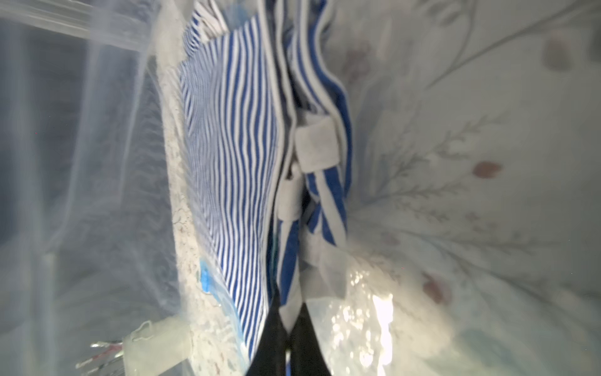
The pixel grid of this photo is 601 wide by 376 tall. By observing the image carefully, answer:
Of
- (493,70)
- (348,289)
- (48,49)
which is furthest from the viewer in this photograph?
(48,49)

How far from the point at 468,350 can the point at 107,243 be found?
63.9 centimetres

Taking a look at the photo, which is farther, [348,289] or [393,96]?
[348,289]

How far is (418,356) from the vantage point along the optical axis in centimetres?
9.3

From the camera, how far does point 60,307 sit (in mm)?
442

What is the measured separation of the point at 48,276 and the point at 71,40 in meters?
0.46

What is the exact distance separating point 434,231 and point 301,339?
0.207ft

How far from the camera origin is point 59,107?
429mm

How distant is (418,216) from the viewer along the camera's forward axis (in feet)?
0.29

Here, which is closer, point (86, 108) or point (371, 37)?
point (371, 37)

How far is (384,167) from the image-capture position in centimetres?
9.7

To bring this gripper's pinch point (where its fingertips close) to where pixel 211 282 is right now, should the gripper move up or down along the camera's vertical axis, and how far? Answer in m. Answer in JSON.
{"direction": "down", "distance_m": 0.084}

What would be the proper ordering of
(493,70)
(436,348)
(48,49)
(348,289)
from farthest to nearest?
(48,49) → (348,289) → (436,348) → (493,70)

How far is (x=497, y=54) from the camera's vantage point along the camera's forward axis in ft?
0.22

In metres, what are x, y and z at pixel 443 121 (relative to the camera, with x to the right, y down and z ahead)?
(0.057, -0.022, 0.078)

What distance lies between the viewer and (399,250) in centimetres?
9.5

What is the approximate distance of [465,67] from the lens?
0.235 feet

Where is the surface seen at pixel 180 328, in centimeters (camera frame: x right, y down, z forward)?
(-23.5, 28.7, 44.9)

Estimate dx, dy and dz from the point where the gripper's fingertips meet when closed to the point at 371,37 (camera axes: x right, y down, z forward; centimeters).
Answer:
(3.6, -11.3, 0.1)

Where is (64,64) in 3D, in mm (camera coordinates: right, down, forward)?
(-465, -230, 431)

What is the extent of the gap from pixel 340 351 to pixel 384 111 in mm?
130

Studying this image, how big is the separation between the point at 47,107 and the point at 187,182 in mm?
337

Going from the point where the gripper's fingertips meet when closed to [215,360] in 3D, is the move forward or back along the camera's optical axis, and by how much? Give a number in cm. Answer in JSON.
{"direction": "forward", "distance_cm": 24.1}

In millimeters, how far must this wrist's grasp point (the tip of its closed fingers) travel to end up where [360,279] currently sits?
40

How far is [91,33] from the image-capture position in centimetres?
45.0

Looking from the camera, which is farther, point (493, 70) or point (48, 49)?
point (48, 49)

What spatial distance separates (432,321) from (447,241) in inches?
1.31
